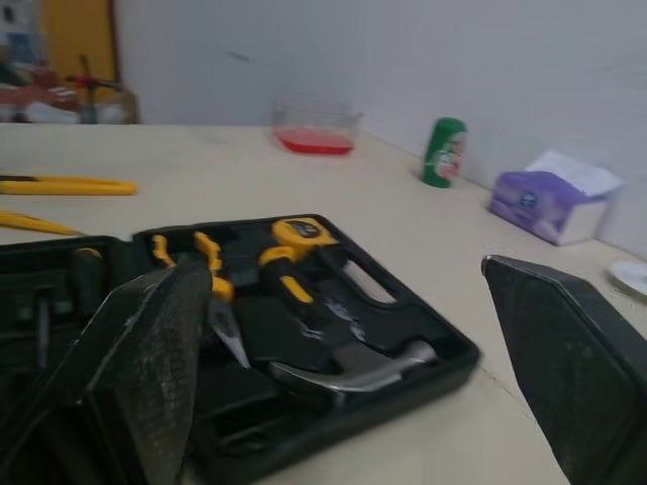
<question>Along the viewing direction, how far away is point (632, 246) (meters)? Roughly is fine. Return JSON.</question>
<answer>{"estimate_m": 0.54}</answer>
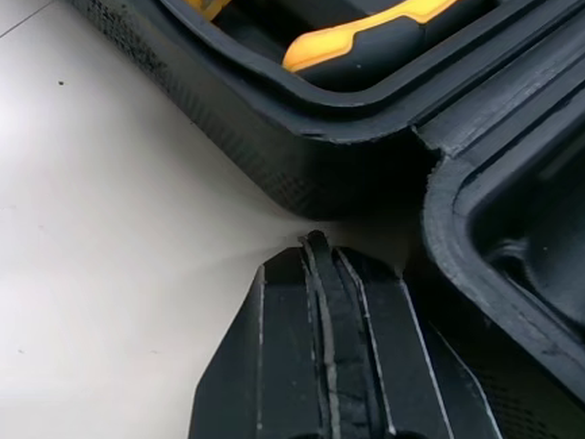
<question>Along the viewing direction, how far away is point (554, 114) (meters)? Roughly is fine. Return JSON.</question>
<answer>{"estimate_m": 0.08}</answer>
